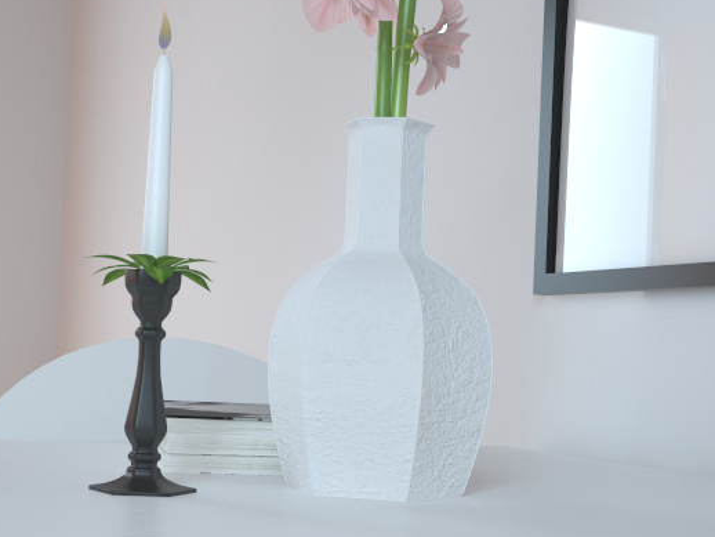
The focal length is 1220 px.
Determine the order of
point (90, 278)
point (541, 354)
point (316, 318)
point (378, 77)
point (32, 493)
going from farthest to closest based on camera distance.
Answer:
point (90, 278) → point (541, 354) → point (378, 77) → point (316, 318) → point (32, 493)

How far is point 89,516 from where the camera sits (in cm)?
61

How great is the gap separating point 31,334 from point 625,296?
240 centimetres

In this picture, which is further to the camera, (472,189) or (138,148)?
(138,148)

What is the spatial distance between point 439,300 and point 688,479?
350 mm

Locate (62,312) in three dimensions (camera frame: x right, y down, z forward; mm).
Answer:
(-795, 119, 3270)

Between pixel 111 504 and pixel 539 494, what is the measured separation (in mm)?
302

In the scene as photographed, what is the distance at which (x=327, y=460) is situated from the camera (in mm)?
745

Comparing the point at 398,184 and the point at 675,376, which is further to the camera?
the point at 675,376

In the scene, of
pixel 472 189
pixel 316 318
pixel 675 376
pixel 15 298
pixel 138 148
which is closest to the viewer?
pixel 316 318

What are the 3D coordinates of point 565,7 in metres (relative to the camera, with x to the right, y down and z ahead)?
(0.22, -0.27, 1.30)

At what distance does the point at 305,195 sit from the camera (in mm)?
1883

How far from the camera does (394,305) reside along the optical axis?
2.44 ft

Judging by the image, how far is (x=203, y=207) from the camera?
230 centimetres

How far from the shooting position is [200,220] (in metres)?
2.31

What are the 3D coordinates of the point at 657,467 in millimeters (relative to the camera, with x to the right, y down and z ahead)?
(275, 183, 1129)

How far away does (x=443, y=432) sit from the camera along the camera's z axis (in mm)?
757

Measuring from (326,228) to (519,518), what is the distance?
1146 mm

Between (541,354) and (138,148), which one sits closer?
(541,354)

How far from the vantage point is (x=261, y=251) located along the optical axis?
2.03 m

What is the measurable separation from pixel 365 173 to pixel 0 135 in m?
2.69

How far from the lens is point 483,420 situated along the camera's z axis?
78 cm

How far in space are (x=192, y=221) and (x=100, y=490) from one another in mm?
1663
